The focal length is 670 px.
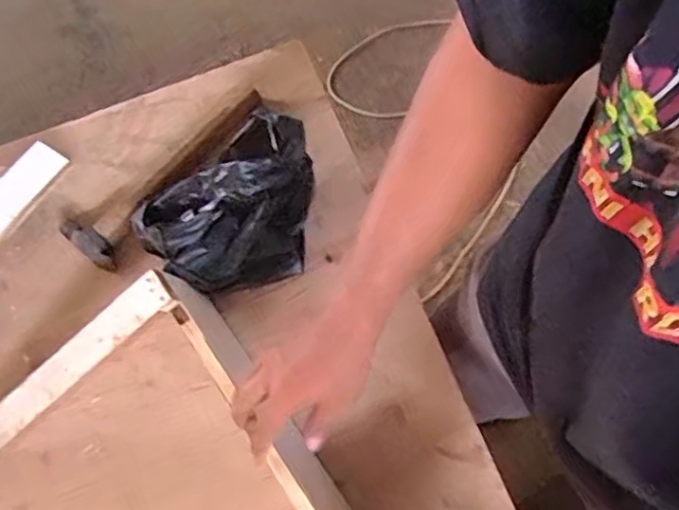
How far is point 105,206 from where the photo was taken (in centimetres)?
82.4

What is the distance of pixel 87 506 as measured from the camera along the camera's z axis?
0.685 m

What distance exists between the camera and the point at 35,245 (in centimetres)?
83.0

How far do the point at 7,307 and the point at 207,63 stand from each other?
1.107m

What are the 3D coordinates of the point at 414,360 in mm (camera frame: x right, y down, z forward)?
(79, 112, 705)

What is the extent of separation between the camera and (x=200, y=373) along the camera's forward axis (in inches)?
28.66

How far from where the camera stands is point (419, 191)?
506 mm

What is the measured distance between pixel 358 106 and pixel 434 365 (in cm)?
109.7

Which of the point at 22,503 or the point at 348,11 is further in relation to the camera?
the point at 348,11

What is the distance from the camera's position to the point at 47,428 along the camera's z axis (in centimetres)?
71.6

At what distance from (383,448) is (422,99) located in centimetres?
38.0

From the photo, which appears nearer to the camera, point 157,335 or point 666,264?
point 666,264

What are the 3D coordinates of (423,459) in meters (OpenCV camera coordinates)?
(0.086, 0.209, 0.683)

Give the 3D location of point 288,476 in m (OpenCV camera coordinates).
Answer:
(-0.046, 0.199, 0.598)

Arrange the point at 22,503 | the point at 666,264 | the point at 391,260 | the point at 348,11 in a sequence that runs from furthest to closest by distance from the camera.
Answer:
1. the point at 348,11
2. the point at 22,503
3. the point at 391,260
4. the point at 666,264

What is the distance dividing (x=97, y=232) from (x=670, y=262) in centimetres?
67.1

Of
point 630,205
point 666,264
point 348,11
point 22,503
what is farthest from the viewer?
point 348,11

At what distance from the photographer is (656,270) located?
0.304 meters

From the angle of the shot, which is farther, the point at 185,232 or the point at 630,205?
the point at 185,232

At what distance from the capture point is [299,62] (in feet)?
2.946

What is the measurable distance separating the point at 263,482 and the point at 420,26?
4.504ft

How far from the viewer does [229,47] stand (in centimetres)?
175.1

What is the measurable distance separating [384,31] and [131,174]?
108.0 centimetres
